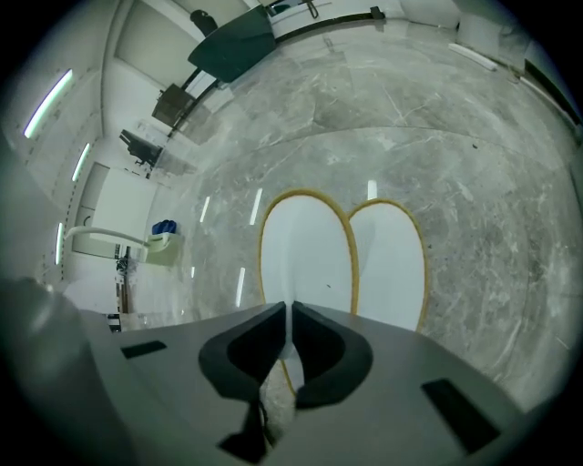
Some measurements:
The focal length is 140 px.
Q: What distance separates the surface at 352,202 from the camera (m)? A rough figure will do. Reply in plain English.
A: The surface at 352,202 lies at roughly 0.18 m from the camera.
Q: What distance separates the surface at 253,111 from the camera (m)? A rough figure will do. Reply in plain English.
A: The surface at 253,111 lies at roughly 0.39 m from the camera.
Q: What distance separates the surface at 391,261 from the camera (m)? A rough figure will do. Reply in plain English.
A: The surface at 391,261 lies at roughly 0.11 m from the camera.
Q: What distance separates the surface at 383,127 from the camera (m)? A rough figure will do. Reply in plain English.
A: The surface at 383,127 lies at roughly 0.18 m from the camera.
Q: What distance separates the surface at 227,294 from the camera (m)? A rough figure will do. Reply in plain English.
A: The surface at 227,294 lies at roughly 0.26 m from the camera.
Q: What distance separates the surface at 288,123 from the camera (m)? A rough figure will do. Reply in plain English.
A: The surface at 288,123 lies at roughly 0.28 m from the camera.
